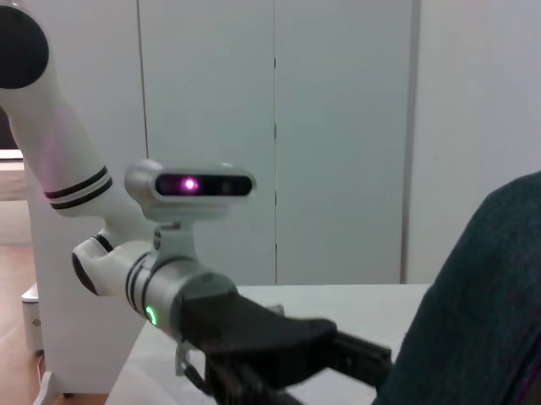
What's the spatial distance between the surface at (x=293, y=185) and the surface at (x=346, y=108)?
~0.25 m

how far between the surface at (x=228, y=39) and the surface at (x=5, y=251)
~2.75 m

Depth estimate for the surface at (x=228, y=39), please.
~1.35 m

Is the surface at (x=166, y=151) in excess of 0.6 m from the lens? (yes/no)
yes

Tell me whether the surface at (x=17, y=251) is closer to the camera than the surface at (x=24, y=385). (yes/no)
no

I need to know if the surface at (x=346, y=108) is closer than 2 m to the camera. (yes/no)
yes

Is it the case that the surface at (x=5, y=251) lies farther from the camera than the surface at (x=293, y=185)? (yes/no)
yes

